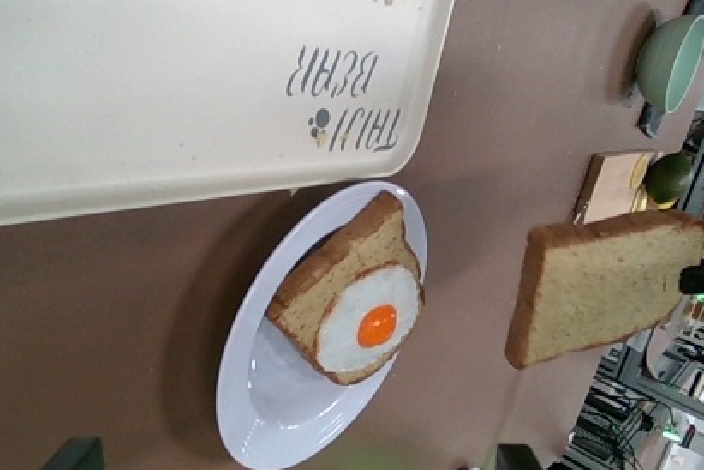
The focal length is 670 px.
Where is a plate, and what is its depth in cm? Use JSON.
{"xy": [281, 410], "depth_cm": 47.1}
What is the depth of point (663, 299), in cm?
58.8
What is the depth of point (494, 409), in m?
0.958
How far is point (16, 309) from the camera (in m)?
0.303
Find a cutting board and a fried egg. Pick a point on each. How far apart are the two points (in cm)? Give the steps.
Cutting board: at (614, 179), depth ≈ 96.6 cm
Fried egg: at (369, 319), depth ≈ 47.0 cm
Offset across the image ≈ 40.1 cm
Depth offset = 96.6 - 47.0 = 49.6 cm
Total distance = √(offset across the image² + depth offset²) = √(40.1² + 49.6²) = 63.8 cm
